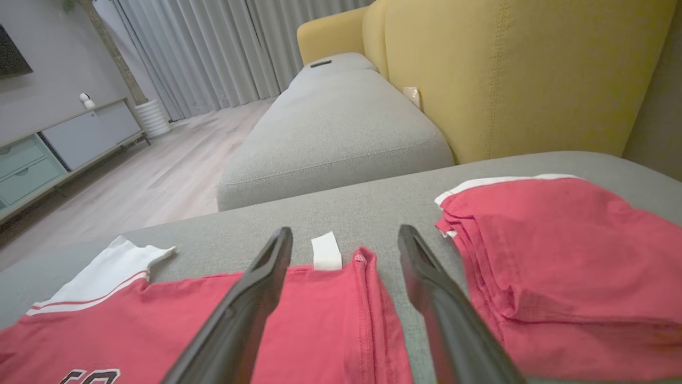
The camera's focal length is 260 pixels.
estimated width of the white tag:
26 mm
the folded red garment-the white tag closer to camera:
the folded red garment
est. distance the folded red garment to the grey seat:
539 mm
